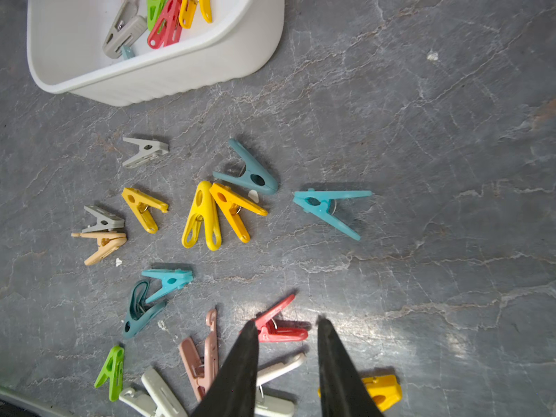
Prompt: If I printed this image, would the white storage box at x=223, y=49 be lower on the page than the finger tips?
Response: No.

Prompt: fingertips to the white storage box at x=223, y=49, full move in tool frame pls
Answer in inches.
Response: Go 1.6 inches to the left, 4.1 inches up and 4.9 inches forward.

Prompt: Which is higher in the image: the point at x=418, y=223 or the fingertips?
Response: In the image, the point at x=418, y=223 appears higher than the fingertips.

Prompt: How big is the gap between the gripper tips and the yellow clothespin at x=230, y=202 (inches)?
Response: About 4.9 inches straight-line.

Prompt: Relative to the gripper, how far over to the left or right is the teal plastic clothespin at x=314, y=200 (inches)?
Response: Something like 0.9 inches to the right.

